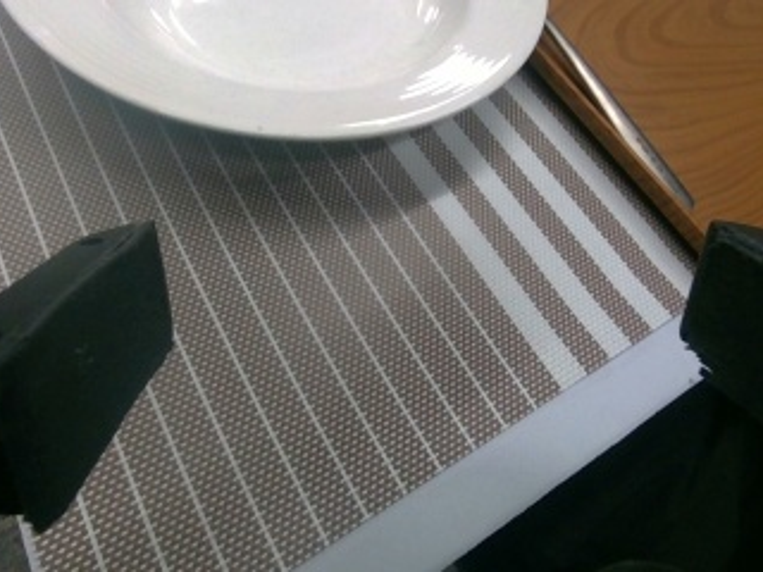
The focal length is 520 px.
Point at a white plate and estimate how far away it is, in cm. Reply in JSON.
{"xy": [273, 67], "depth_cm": 20.8}
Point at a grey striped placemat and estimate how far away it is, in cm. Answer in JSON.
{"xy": [423, 270], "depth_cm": 18.3}
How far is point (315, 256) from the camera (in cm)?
17.8
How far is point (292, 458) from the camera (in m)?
0.148
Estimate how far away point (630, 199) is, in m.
0.216
